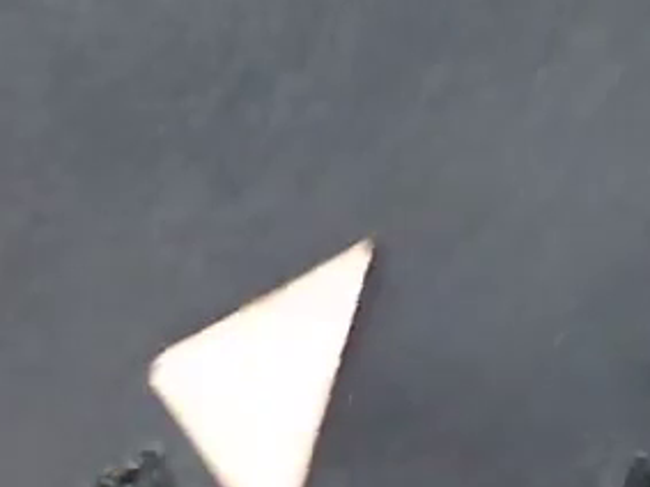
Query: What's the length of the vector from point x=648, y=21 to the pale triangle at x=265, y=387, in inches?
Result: 3.0 in.
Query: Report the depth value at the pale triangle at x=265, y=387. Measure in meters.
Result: 0.158 m.
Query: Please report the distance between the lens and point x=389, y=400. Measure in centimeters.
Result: 16.3 cm.
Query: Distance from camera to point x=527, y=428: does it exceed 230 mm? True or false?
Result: False.
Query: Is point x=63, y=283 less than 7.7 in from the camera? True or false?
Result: True.
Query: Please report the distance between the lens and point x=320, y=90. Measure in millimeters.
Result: 148 mm.
